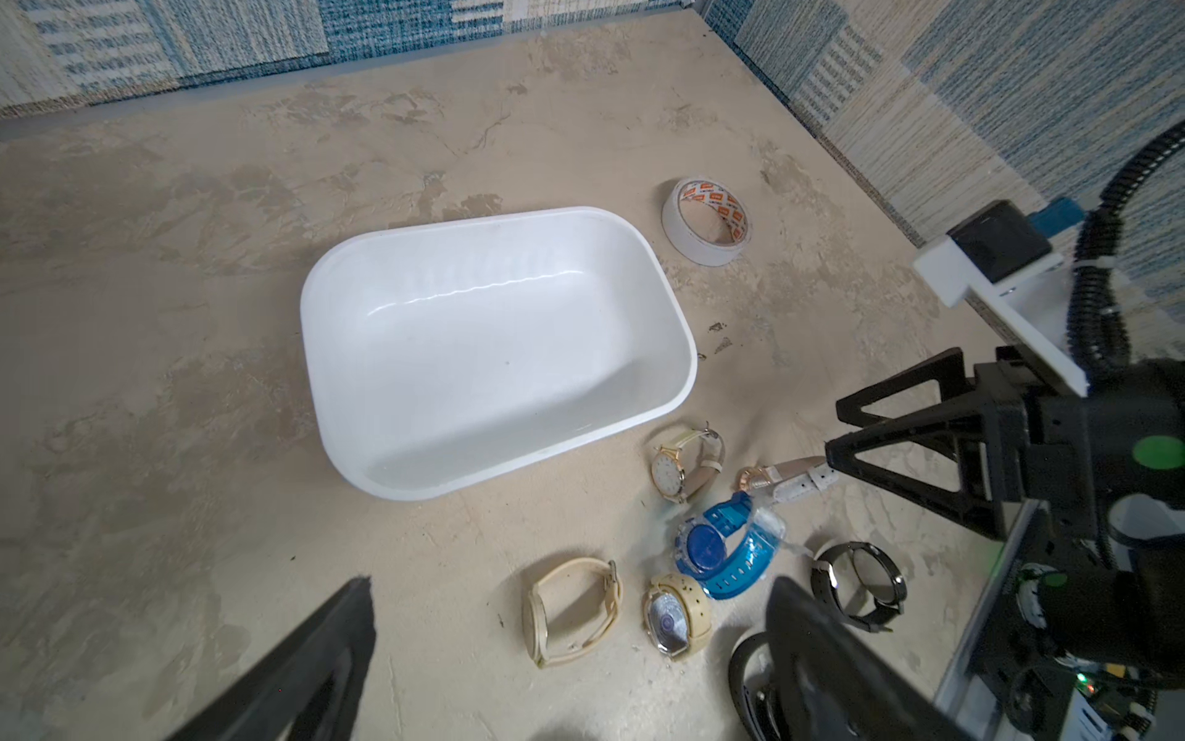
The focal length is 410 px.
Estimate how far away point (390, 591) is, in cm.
24.8
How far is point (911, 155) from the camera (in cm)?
52.1
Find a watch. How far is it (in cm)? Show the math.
Position in the image: (676, 485)
Edges: (673, 440), (706, 487)
Size in the image = √((706 − 673)² + (487 − 440)²) = 57 px
Physical size ≈ 4.4 cm
Distance from the camera = focal length × physical size / size in the image = 410 × 4.4 / 57 = 31.6 cm
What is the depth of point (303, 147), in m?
0.351
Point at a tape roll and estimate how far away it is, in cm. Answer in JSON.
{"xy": [697, 189], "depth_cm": 43.5}
